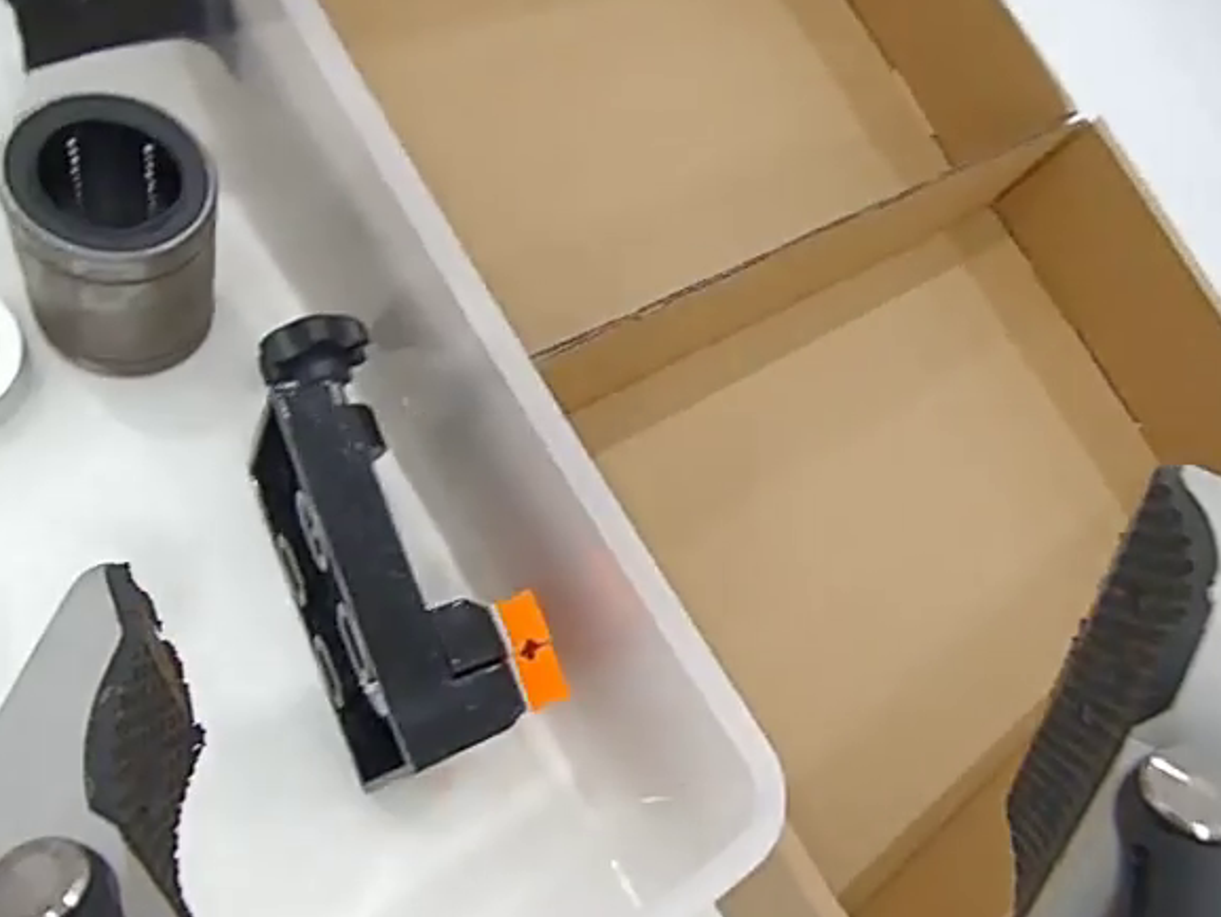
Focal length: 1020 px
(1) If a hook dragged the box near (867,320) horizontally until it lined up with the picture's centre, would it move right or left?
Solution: Left.
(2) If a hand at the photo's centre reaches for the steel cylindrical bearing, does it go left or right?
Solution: Left.
